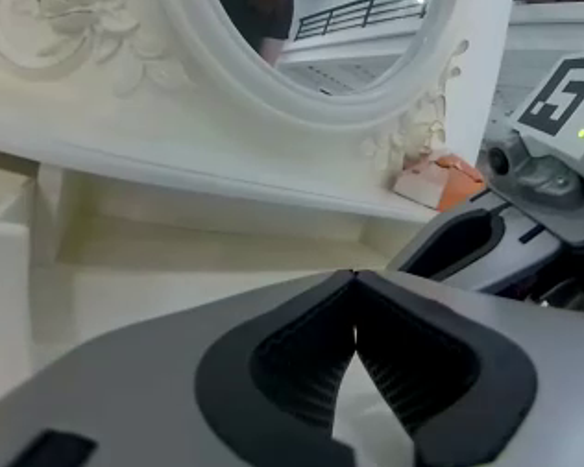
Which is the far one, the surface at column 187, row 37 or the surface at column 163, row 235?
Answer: The surface at column 163, row 235
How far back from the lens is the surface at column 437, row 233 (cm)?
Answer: 16.5 cm
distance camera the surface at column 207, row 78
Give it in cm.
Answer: 24.0 cm
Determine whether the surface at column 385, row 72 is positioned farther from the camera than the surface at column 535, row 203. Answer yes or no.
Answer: Yes
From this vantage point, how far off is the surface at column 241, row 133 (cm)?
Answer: 29.0 cm
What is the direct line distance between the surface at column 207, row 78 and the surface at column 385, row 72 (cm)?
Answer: 28.6 cm
